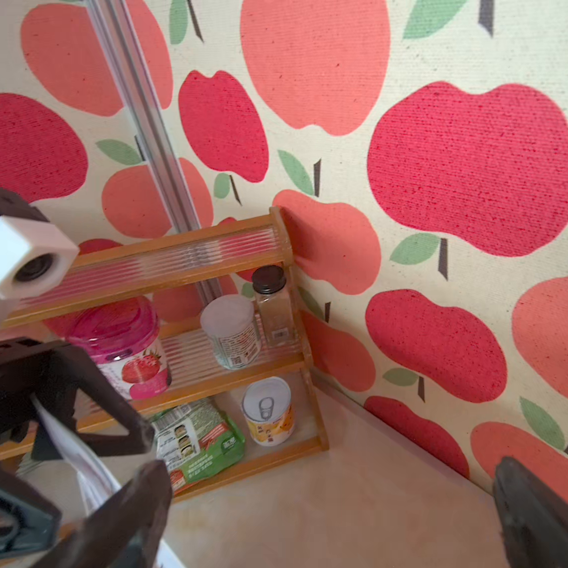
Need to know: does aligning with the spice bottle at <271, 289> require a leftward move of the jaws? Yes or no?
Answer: yes
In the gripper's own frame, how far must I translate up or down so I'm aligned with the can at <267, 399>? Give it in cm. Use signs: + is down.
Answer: 27.9
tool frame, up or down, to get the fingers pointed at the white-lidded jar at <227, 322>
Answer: down
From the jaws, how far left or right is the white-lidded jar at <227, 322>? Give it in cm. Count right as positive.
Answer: -13.2
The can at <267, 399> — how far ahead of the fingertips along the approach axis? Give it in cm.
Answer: 32.1
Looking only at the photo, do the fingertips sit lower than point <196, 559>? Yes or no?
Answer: no
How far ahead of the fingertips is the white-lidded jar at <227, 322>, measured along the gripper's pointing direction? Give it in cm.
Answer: 30.3
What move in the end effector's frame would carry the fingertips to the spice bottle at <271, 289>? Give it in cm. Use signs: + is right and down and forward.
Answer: -7.5, 10.2, 31.7
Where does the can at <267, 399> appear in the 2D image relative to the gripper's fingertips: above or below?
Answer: above
